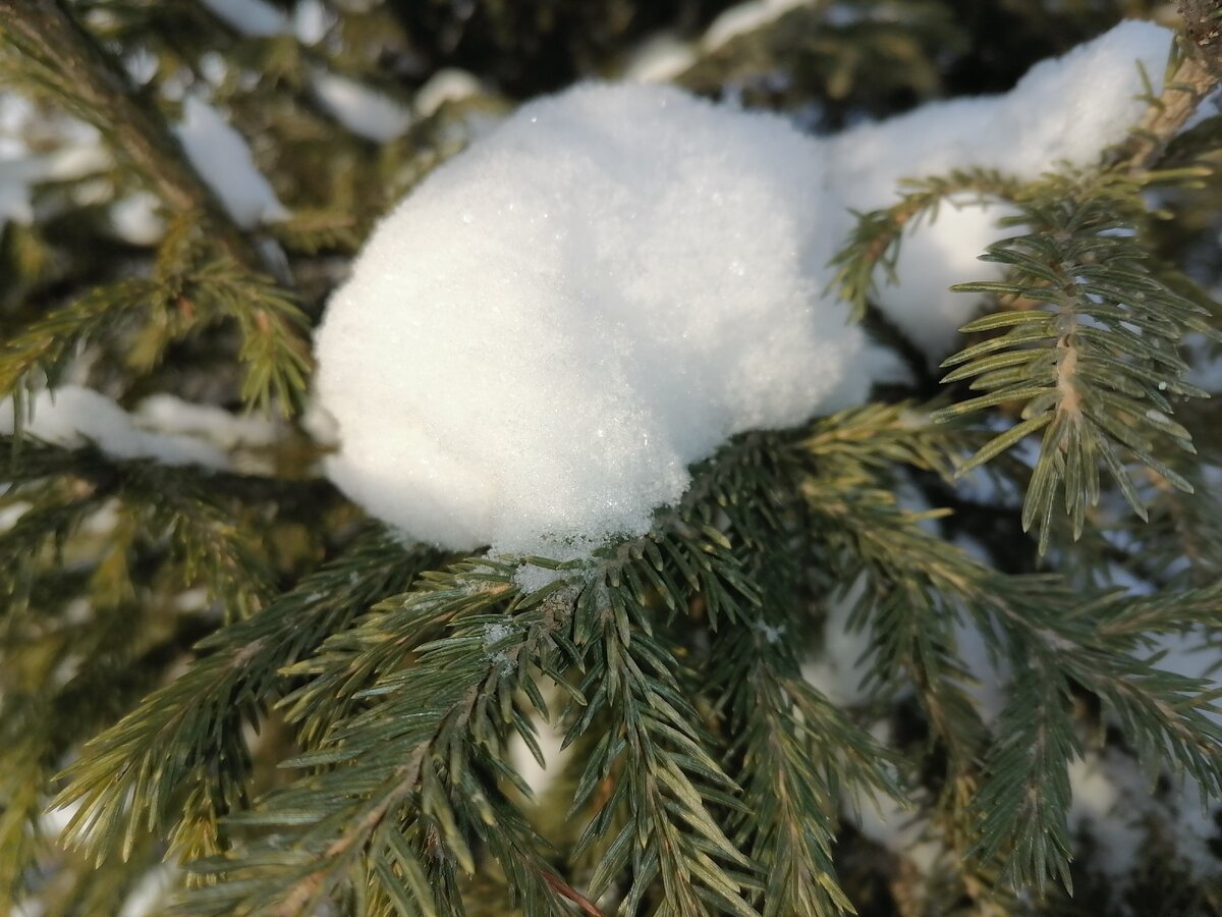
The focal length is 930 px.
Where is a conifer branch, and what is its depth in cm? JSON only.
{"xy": [216, 713], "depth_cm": 17.0}
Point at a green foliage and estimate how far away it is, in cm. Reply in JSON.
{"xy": [1080, 346], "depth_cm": 14.7}
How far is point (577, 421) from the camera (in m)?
0.176
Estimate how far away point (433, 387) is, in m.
0.185
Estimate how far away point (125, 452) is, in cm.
21.2
